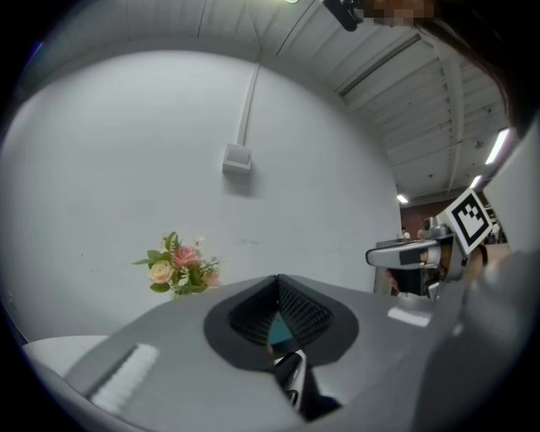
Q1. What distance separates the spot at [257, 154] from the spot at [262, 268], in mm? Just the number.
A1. 399

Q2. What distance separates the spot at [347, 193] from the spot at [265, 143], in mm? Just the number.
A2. 506

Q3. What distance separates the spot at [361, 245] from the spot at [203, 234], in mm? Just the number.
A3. 810

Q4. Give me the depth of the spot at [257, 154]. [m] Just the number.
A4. 0.438

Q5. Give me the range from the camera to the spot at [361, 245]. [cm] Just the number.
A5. 66.2

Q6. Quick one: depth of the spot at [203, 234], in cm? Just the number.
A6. 33.7

